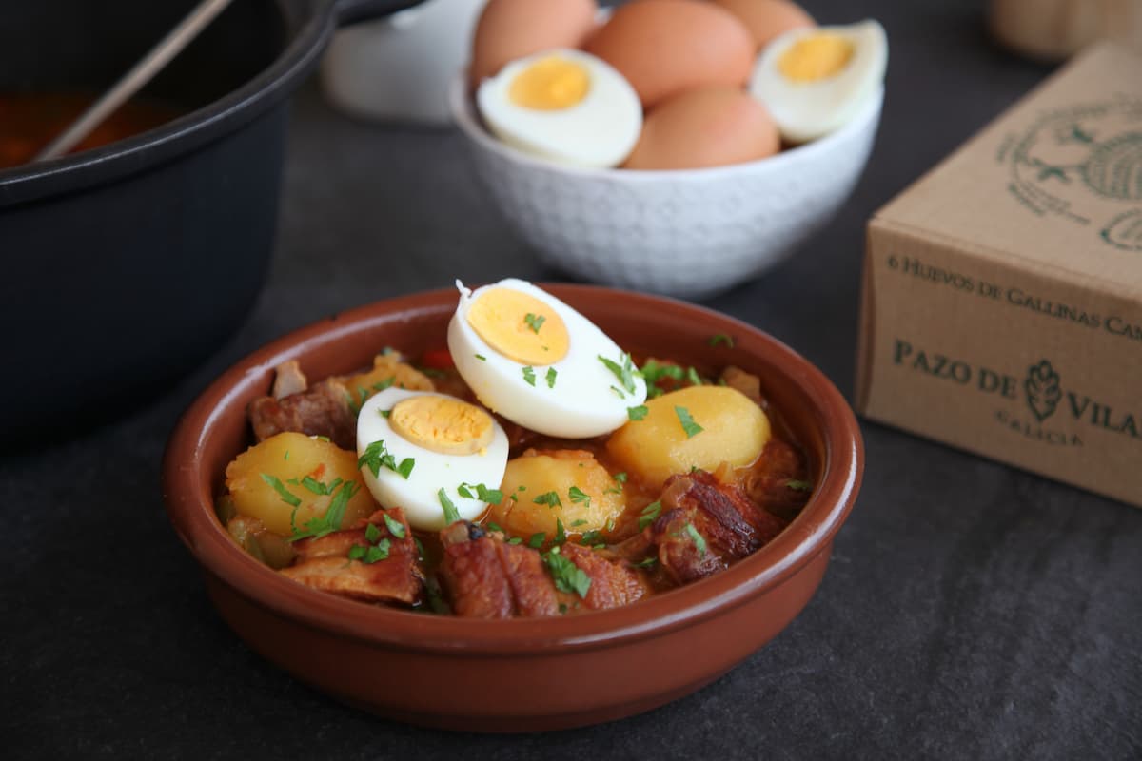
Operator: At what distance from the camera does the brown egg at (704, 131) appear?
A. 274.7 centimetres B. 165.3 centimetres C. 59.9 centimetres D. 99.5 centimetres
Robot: C. 59.9 centimetres
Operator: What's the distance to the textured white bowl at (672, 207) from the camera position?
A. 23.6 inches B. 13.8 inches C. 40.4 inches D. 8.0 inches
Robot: A. 23.6 inches
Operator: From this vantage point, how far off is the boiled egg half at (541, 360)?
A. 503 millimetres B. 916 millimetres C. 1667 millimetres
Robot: A. 503 millimetres
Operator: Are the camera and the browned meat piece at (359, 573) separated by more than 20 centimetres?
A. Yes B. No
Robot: A. Yes
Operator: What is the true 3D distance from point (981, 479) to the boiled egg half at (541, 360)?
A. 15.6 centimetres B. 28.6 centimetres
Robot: A. 15.6 centimetres
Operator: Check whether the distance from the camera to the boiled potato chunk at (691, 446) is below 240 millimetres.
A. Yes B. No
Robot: B. No
